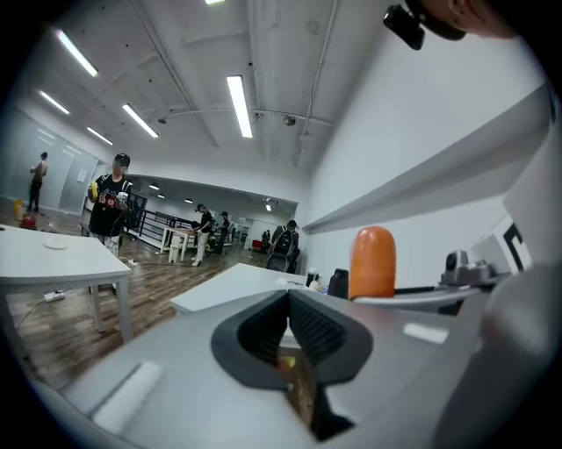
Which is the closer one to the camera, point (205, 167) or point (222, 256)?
point (205, 167)

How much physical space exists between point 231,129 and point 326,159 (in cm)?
226.9

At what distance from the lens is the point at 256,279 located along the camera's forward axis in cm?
94.4

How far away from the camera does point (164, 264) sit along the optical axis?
2.104 meters

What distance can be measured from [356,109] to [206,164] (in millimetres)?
3594

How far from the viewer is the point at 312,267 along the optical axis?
2162 mm

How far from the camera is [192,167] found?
3121 mm

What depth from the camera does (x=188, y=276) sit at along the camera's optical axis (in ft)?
6.586

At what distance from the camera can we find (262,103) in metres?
1.718

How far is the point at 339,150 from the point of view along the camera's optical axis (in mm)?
1504

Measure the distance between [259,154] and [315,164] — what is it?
154.4 centimetres

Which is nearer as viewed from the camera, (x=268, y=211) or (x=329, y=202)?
(x=329, y=202)

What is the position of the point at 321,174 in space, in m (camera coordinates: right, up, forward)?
(0.682, 0.878, 2.192)

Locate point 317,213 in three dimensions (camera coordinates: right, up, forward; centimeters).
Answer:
(53.4, 16.2, 200.3)

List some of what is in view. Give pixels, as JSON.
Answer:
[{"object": "food", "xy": [371, 262]}]

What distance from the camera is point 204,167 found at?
124.08 inches

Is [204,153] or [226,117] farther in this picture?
[204,153]

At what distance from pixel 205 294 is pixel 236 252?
14.939 ft
